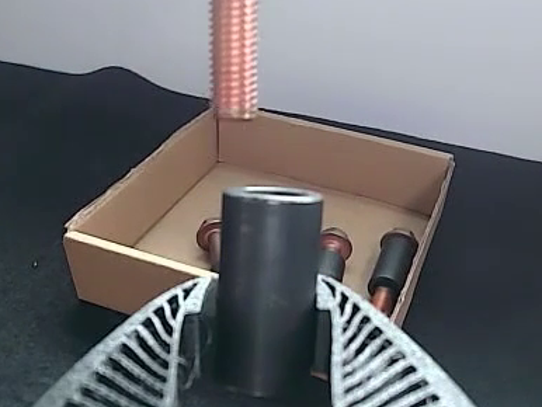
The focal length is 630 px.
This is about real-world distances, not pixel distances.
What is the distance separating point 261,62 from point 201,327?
0.395 meters

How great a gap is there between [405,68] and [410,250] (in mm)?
172

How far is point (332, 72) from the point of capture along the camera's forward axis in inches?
18.50

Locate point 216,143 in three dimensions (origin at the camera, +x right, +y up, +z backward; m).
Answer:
(-0.036, 0.040, -0.422)

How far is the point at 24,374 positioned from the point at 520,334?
0.756ft

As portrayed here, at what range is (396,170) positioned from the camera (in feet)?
1.247

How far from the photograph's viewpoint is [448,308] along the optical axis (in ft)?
1.054

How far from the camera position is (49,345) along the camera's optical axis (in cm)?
29.7

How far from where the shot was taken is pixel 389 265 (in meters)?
0.315

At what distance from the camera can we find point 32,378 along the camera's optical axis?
28.1cm

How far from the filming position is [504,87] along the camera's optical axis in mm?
431

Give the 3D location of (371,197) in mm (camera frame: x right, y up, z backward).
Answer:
(63, 4, -395)

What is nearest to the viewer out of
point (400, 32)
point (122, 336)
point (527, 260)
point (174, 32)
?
point (122, 336)

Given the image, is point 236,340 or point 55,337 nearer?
point 236,340

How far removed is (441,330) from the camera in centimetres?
30.8

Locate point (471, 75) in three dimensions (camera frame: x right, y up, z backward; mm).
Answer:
(139, 89, -434)

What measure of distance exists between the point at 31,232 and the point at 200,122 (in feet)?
0.382

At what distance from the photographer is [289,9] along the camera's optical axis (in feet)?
1.496

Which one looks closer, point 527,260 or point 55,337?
point 55,337

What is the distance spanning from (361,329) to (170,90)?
446 millimetres

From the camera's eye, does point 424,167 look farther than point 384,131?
No

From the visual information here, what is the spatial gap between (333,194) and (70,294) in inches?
6.57

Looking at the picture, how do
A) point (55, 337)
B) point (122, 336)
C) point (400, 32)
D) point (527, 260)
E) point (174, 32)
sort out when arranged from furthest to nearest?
1. point (174, 32)
2. point (400, 32)
3. point (527, 260)
4. point (55, 337)
5. point (122, 336)
